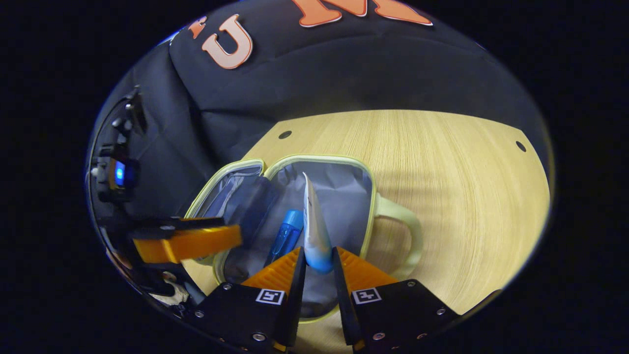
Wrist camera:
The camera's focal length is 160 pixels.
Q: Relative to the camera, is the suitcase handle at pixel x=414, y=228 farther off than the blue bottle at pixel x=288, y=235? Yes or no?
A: No
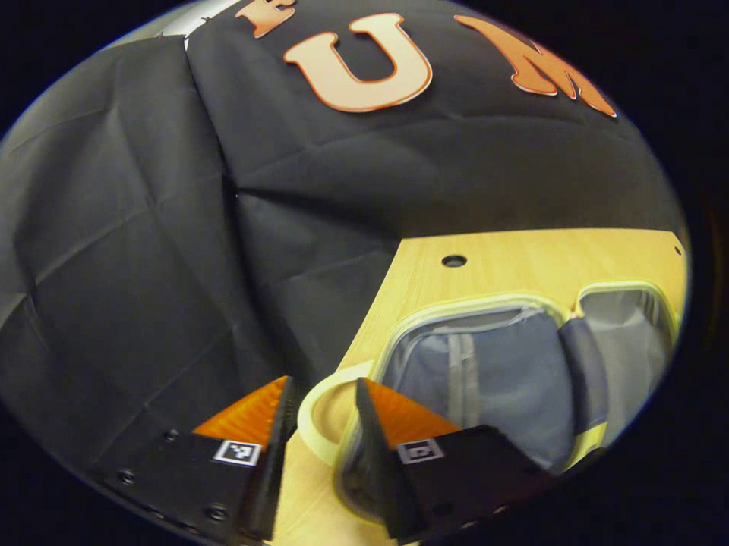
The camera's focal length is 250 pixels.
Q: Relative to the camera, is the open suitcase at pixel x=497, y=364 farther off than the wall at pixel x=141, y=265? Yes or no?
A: No
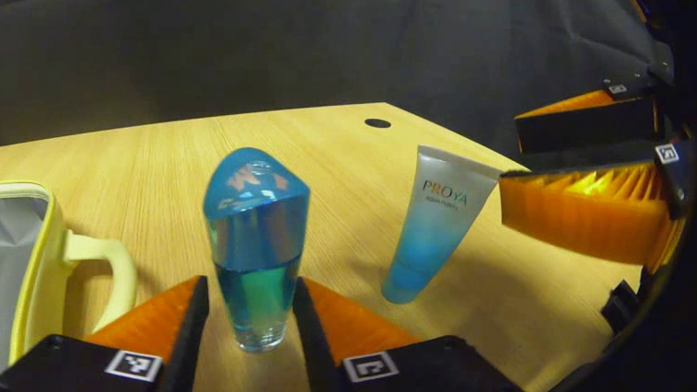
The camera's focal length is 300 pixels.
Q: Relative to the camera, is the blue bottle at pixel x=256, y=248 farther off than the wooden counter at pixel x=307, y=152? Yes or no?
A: No
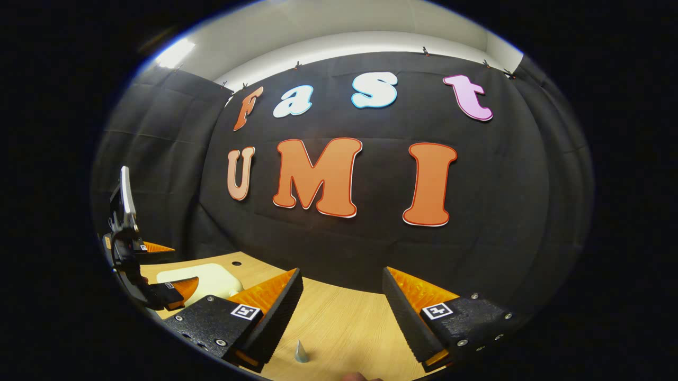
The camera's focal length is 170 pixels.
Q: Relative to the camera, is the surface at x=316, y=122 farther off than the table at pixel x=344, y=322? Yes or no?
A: Yes
